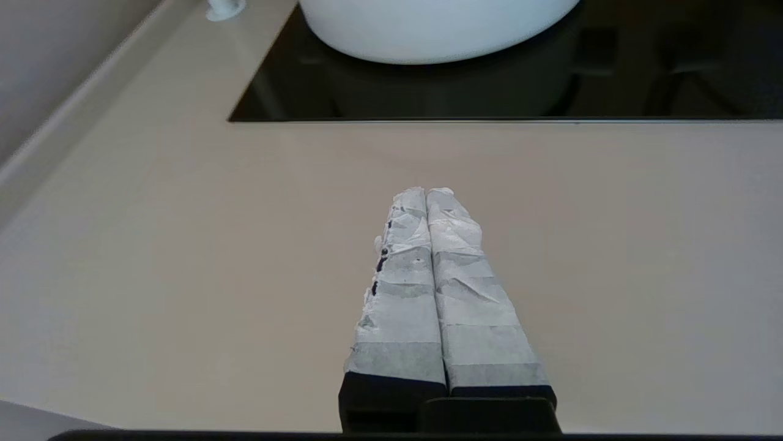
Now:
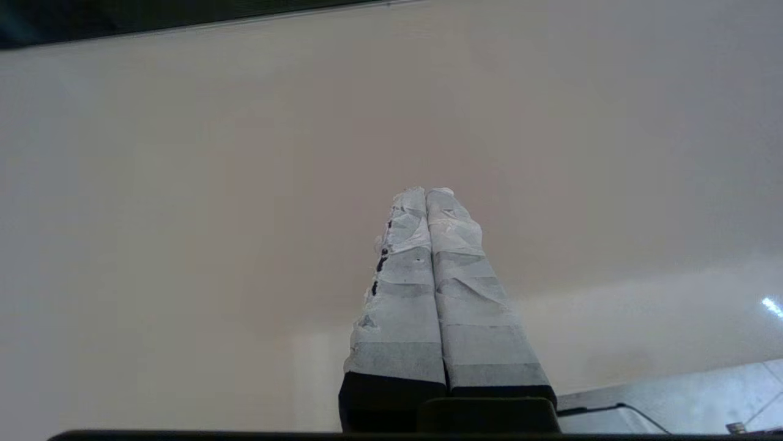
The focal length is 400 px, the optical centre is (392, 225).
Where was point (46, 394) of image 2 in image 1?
[245, 383]
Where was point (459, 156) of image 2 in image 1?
[627, 276]
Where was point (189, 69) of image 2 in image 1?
[397, 154]
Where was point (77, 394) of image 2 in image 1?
[266, 391]
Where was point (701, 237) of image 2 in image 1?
out of view
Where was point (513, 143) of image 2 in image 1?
[689, 276]
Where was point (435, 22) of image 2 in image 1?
[619, 145]
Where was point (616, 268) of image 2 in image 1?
out of view
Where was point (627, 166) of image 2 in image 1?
out of view
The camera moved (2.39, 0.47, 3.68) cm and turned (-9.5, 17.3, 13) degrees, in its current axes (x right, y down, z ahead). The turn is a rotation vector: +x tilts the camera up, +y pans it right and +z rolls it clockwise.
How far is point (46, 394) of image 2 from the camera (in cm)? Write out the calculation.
In image 1: (245, 383)
Lens distortion: small
Corrected for the turn = (245, 383) rotated by (9.5, -17.3, -13) degrees = (141, 374)
Disparity in x = 141 - 46 = 95 px
Pixels from centre = 141 - 392 = -251 px
Depth = (focal length * move right - pixels from centre * move ahead) / disparity = (400 * 2.39 - (-251) * 3.68) / 95 = (956 - (-923.68)) / 95 = 1879.68 / 95 = 19.8 cm
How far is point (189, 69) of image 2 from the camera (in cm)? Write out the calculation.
In image 1: (397, 154)
Lens distortion: small
Corrected for the turn = (397, 154) rotated by (9.5, -17.3, -13) degrees = (245, 93)
Disparity in x = 245 - 189 = 56 px
Pixels from centre = 245 - 392 = -147 px
Depth = (focal length * move right - pixels from centre * move ahead) / disparity = (400 * 2.39 - (-147) * 3.68) / 56 = (956 - (-540.96)) / 56 = 1496.96 / 56 = 26.7 cm
